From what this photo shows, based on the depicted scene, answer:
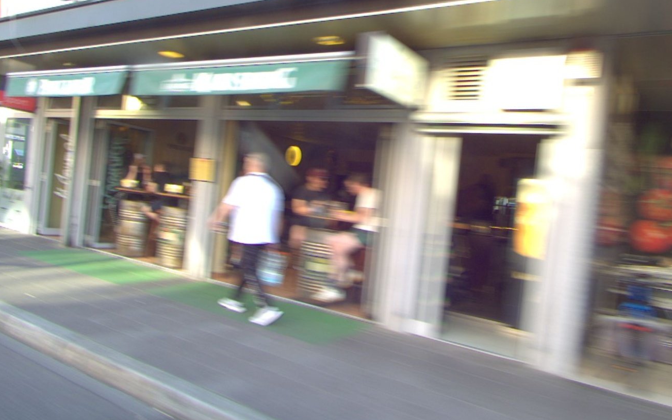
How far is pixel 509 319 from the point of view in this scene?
246 inches

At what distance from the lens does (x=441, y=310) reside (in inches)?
218

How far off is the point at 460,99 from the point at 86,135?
699cm

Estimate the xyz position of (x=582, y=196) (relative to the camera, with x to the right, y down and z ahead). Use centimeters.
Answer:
(222, -11, 441)

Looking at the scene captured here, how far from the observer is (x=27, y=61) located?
357 inches

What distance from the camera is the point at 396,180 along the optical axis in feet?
18.4

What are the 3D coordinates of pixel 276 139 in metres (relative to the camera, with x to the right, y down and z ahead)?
(-1.75, -2.02, 15.53)

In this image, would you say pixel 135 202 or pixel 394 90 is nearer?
pixel 394 90

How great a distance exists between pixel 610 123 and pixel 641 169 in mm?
2361

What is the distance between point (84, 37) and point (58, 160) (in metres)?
3.86

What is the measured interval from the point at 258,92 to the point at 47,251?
5.87 meters

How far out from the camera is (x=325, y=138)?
48.3 feet

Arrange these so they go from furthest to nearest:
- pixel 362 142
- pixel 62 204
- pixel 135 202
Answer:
pixel 362 142, pixel 62 204, pixel 135 202

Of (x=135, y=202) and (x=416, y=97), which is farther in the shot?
(x=135, y=202)

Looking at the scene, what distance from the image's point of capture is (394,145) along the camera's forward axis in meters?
5.72

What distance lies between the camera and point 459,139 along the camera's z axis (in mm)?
5896

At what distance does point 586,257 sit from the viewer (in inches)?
178

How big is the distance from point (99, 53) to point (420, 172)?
5213 mm

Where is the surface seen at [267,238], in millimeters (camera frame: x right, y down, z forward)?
(-713, 296, 5507)

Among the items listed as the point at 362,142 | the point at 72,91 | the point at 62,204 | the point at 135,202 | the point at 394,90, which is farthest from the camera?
the point at 362,142

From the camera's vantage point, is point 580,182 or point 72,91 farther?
point 72,91

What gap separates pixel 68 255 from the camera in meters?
8.66

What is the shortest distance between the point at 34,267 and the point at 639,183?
853 centimetres
